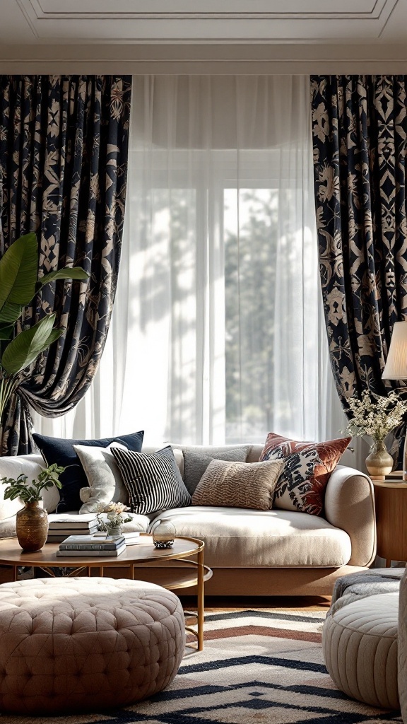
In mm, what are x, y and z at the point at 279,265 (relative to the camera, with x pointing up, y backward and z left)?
(627, -4773, -494)

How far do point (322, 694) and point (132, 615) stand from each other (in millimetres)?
709

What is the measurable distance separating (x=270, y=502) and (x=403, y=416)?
1.14 meters

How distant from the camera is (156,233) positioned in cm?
479

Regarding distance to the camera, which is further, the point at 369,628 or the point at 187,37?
the point at 187,37

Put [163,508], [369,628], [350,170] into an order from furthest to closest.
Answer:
[350,170] → [163,508] → [369,628]

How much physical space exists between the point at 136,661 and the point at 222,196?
325 cm

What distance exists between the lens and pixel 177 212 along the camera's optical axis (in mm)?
4797

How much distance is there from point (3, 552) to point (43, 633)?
739 mm

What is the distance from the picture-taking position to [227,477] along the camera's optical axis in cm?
405

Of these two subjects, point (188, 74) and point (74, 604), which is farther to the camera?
point (188, 74)

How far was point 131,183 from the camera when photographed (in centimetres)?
481

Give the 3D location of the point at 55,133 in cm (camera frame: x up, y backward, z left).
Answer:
(145, -467, 94)

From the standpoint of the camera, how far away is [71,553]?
9.04 feet

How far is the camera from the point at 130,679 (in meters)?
2.27

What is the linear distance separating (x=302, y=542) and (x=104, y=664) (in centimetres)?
153

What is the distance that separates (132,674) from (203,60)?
3.81 meters

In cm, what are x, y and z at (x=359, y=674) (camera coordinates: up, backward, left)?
(-98, -230, -49)

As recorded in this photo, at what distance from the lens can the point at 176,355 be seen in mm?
4746

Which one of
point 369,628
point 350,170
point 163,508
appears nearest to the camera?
point 369,628

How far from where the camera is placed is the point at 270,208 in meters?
4.81

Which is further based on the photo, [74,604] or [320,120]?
[320,120]

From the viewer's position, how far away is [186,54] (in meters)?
4.71
